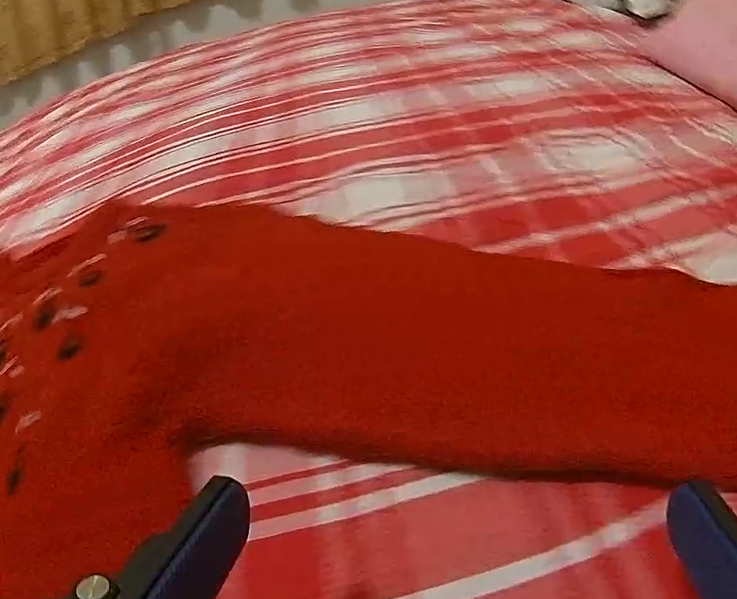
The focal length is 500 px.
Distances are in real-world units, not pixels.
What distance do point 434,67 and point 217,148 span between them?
0.265m

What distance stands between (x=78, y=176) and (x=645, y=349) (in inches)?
23.15

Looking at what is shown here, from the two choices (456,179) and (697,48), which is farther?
(697,48)

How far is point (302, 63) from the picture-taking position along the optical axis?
664 mm

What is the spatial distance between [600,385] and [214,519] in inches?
5.47

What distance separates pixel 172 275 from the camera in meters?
0.280

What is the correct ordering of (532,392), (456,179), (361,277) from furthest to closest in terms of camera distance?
(456,179) > (361,277) > (532,392)

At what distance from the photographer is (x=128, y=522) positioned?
0.540ft

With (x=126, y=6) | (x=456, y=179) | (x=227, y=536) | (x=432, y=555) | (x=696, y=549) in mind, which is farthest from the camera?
(x=126, y=6)

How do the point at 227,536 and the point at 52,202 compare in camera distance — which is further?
the point at 52,202

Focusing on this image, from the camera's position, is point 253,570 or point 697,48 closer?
point 253,570

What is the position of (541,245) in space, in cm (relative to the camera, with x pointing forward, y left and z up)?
(25.6, -9.1, 2.9)

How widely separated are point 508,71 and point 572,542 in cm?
49.4

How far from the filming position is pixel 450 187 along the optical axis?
31.7 centimetres

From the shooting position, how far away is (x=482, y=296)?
227mm

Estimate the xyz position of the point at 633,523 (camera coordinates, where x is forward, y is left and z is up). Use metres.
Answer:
(0.128, -0.079, -0.069)

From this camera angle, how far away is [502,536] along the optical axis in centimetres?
14.0

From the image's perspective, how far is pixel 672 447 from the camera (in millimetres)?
139

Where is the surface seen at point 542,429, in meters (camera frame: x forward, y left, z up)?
(0.161, -0.059, -0.044)

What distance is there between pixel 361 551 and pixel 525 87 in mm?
441

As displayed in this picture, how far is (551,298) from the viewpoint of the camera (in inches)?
8.55

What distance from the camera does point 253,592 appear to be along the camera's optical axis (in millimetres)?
144

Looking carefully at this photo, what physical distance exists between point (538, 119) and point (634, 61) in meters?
0.249
